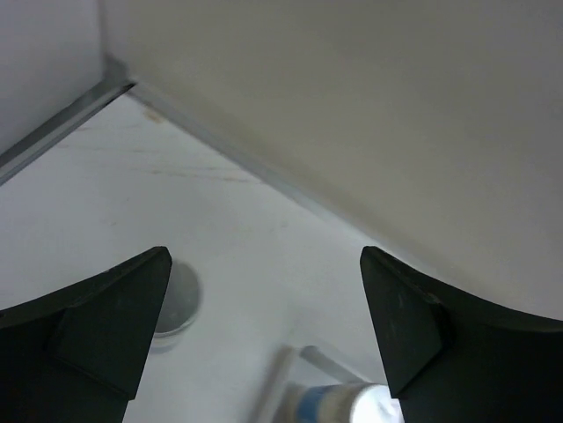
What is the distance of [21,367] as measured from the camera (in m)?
0.066

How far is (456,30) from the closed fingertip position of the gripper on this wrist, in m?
0.268

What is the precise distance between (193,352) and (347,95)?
329 mm

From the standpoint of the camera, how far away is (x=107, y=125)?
0.468m

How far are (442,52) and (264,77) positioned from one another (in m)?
0.198

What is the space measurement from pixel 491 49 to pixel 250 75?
25.4 cm

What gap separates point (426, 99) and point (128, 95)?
408 mm

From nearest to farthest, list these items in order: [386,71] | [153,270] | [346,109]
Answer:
[153,270] → [386,71] → [346,109]

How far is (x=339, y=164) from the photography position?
46.3 cm

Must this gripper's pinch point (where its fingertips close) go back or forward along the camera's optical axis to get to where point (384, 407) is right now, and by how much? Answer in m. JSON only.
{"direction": "forward", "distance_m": 0.109}

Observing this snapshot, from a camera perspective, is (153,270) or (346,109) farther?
(346,109)

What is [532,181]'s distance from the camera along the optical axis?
1.153 feet

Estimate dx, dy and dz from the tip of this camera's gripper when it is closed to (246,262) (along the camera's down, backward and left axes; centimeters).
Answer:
(4.2, -29.2, 3.2)

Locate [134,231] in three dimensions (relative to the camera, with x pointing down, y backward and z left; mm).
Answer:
(18, -412, 170)

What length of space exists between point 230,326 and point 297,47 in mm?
319

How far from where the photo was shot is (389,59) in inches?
12.88

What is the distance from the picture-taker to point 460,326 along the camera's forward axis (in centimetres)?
6.9

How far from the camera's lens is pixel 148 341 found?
0.127m

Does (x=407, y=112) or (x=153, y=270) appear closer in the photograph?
(x=153, y=270)

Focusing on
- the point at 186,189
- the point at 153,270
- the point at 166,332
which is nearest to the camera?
the point at 153,270

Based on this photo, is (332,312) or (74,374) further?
(332,312)

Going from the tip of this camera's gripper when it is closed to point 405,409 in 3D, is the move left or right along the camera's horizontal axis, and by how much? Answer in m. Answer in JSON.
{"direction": "right", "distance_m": 0.043}

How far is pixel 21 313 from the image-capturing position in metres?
0.078

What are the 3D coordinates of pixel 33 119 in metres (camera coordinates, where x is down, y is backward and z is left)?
(-0.131, -0.460, 0.327)

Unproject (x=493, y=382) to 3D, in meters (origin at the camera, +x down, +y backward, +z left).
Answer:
(0.029, -0.059, -0.038)

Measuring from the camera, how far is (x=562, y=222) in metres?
0.370

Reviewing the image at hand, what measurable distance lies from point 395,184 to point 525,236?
0.163 meters
